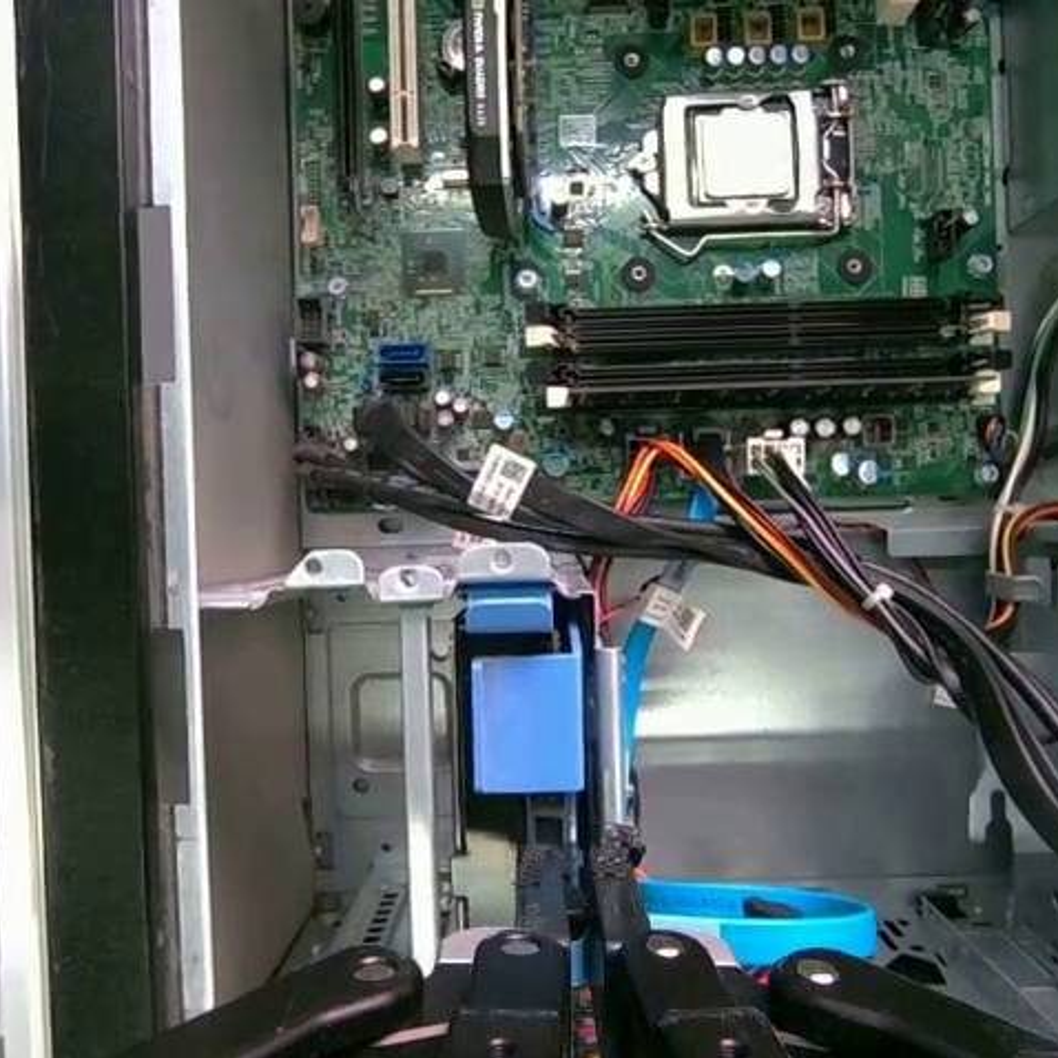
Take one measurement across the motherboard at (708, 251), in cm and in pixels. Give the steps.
Actual span ≈ 24.5 cm
Endpoints: (297, 251), (997, 251)
Span in the image = 997 − 297 = 700 px
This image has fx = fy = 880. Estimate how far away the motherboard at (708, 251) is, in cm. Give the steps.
Depth = focal length × actual span / span in the image = 880 × 24.5 / 700 = 30.8 cm
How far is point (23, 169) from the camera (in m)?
0.151
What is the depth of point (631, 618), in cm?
27.3
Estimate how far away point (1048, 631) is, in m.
0.277
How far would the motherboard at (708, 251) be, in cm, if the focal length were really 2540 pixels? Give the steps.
Depth = focal length × actual span / span in the image = 2540 × 24.5 / 700 = 88.9 cm
